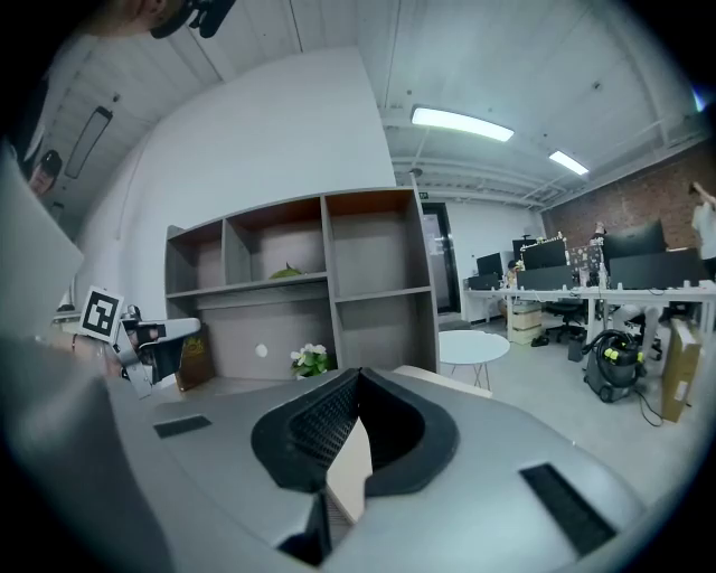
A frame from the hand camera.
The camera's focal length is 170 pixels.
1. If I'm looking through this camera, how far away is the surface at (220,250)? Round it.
54 cm
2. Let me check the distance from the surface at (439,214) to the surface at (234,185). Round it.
351 cm
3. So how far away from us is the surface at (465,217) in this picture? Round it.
304 cm
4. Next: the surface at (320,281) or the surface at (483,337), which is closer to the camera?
the surface at (320,281)
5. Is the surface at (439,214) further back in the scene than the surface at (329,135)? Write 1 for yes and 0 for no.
1
